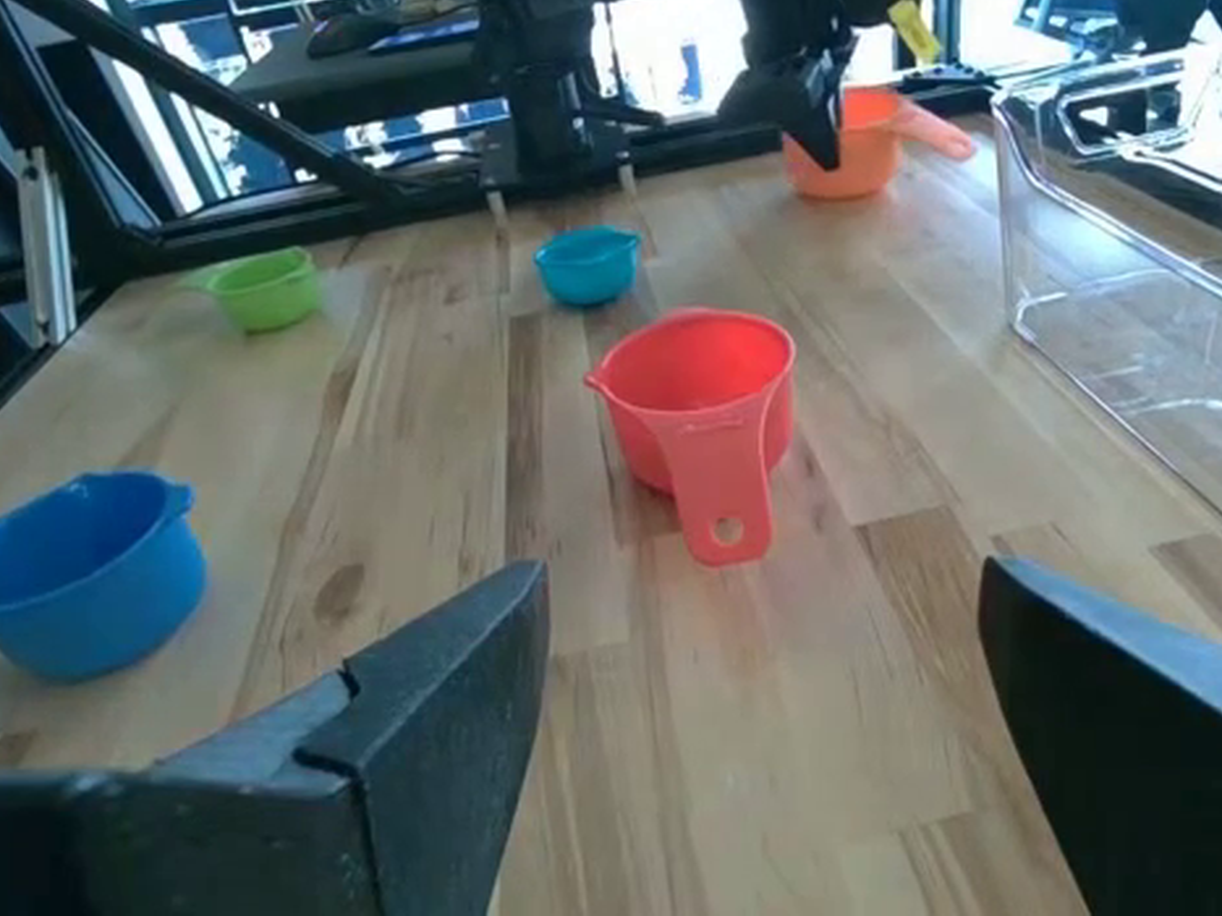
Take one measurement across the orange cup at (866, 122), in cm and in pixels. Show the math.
Physical span ≈ 7.3 cm
Opposite edges: (854, 89), (889, 183)
Span in pixels = √((889 − 854)² + (183 − 89)²) = 100 px
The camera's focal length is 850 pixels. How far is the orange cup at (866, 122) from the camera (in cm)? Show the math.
Depth = focal length × physical span / span in pixels = 850 × 7.3 / 100 = 62.0 cm
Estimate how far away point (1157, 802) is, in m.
0.072
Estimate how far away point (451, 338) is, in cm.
50.5
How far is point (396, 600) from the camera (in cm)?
32.2
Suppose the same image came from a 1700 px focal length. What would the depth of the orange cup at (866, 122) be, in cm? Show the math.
Depth = focal length × physical span / span in pixels = 1700 × 7.3 / 100 = 124.1 cm
